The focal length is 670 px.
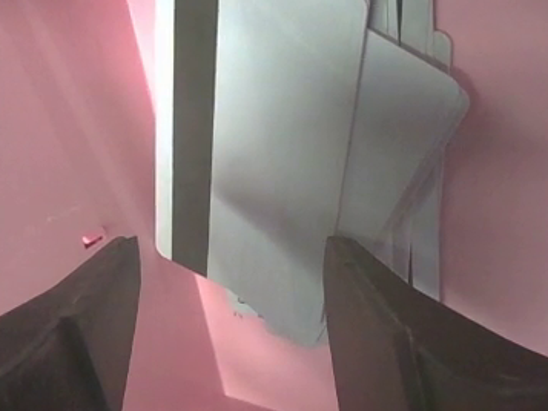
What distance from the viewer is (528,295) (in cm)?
15.1

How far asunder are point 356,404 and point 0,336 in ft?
0.18

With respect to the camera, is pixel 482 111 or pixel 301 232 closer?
pixel 482 111

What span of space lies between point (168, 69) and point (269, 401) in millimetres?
111

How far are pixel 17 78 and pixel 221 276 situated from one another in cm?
7.4

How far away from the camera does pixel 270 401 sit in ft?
0.70

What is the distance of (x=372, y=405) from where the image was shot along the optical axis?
0.322 ft

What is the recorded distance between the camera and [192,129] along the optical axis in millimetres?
165

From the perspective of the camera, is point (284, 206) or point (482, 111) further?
point (284, 206)

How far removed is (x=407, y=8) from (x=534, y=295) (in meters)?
0.07

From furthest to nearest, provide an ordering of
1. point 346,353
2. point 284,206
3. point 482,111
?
point 284,206, point 482,111, point 346,353

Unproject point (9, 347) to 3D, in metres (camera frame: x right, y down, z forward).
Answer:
(-0.033, 0.018, 0.083)

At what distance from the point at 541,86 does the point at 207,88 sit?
0.240 feet

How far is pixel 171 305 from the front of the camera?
0.20 meters

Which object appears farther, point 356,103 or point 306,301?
point 306,301

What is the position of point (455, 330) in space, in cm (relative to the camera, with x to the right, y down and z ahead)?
(2.4, 1.6, 9.0)

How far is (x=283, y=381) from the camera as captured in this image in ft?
0.67

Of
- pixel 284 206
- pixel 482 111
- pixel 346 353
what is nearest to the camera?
pixel 346 353

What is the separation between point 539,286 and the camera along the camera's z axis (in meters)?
0.15

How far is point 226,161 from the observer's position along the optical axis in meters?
0.16

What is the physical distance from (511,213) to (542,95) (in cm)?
2.7

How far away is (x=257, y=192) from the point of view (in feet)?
0.54

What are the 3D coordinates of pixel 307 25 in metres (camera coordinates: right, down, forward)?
(0.007, -0.038, 0.138)
